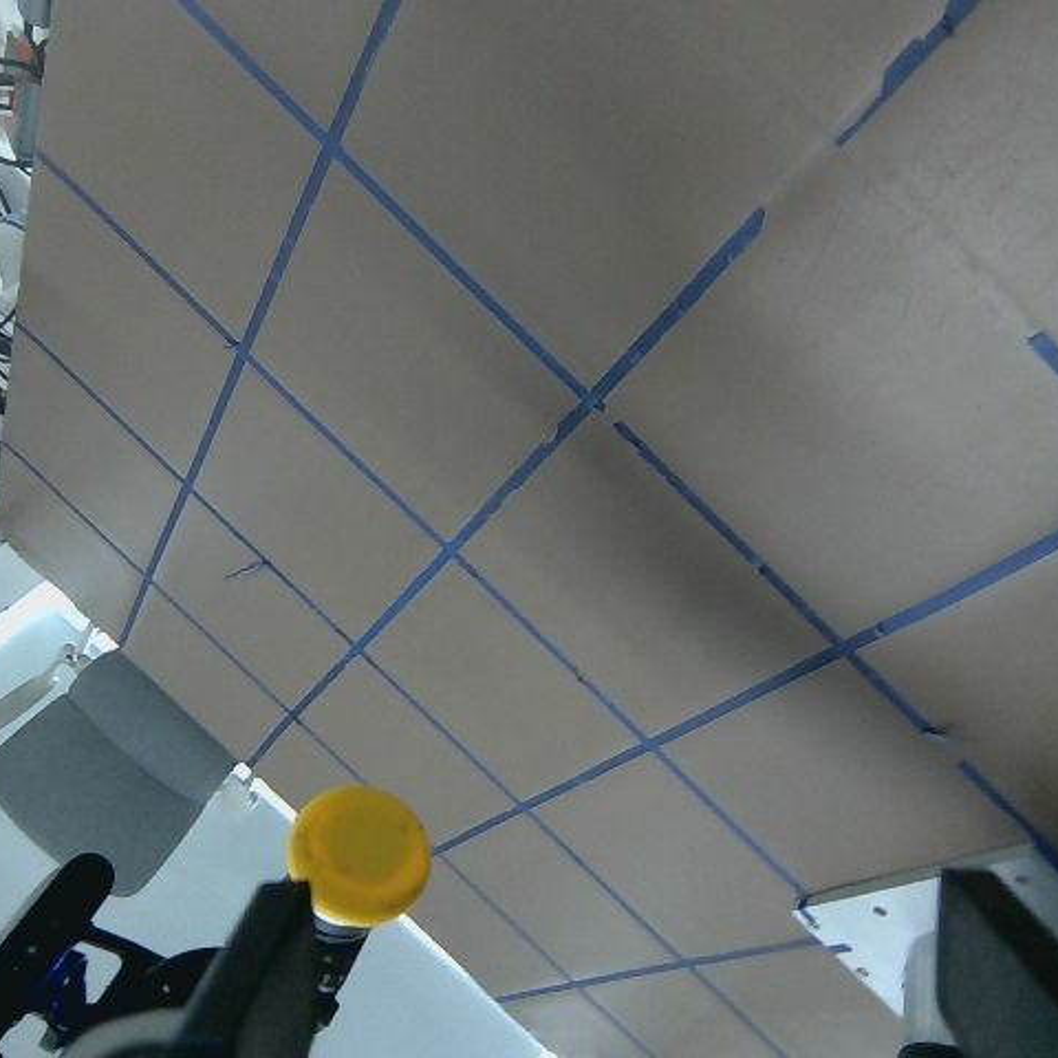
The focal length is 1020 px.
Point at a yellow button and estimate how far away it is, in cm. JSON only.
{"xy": [360, 849], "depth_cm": 33.5}
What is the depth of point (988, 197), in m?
0.47
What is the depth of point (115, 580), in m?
1.28
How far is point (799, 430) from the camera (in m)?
0.61
